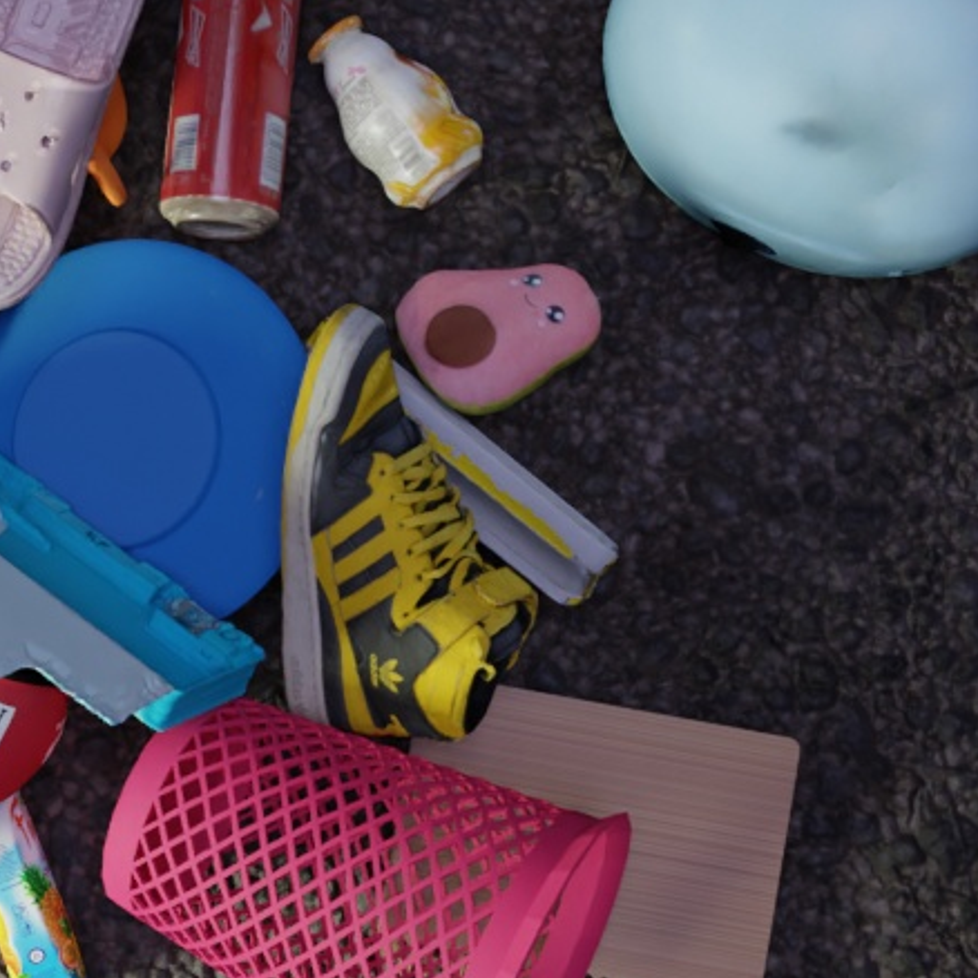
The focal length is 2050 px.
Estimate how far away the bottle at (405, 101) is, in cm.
113.9
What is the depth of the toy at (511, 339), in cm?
113.4
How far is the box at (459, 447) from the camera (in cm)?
112.7
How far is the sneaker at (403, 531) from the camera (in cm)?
106.6
